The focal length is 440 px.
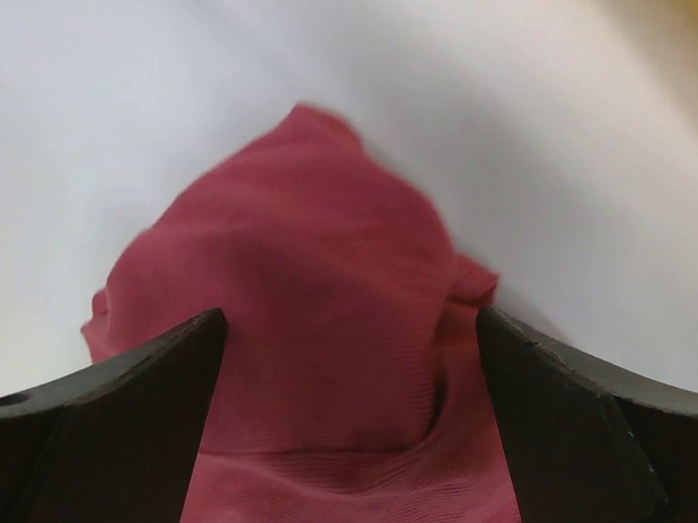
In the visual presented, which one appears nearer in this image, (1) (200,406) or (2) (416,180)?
(1) (200,406)

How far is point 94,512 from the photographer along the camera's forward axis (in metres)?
0.077

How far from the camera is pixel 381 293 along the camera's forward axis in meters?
0.140

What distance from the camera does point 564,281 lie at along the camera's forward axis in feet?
0.600

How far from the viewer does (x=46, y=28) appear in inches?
9.51

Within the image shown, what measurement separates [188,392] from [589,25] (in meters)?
0.201

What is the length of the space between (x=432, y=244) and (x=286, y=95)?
4.23 inches

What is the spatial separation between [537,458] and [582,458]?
2.2 centimetres

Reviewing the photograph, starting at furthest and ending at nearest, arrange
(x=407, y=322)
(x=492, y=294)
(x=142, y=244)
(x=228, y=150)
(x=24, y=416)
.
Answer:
(x=228, y=150), (x=492, y=294), (x=142, y=244), (x=407, y=322), (x=24, y=416)

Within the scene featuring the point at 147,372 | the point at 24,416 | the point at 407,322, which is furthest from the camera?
the point at 407,322

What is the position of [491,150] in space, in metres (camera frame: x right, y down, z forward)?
(0.061, -0.048, 0.188)

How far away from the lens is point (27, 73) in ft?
0.807

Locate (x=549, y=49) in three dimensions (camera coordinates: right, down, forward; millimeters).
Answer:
(83, -88, 180)

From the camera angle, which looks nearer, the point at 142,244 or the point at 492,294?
the point at 142,244

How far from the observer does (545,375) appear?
0.318ft

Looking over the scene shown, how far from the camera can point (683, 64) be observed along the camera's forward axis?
169mm

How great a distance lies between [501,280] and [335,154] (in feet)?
0.293

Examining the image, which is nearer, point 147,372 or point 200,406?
point 147,372

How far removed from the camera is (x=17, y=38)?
247mm

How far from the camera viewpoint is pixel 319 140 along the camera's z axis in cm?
16.5

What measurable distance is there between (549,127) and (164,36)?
19.2 cm

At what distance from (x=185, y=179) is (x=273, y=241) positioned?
0.103m

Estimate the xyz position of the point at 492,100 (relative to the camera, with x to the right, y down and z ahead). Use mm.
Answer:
(61, -68, 187)
